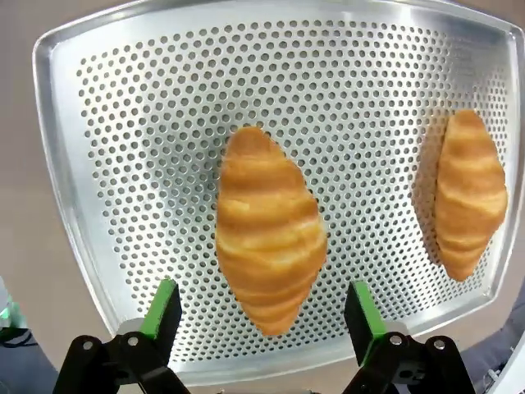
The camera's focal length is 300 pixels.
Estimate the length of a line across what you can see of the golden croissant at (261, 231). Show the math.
Physical size ≈ 6.4 cm
Opposite edges: (216, 231), (324, 231)
Apparent size = 324 - 216 = 108 px
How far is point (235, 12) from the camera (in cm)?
15.6
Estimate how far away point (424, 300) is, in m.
0.253
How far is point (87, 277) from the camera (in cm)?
19.1
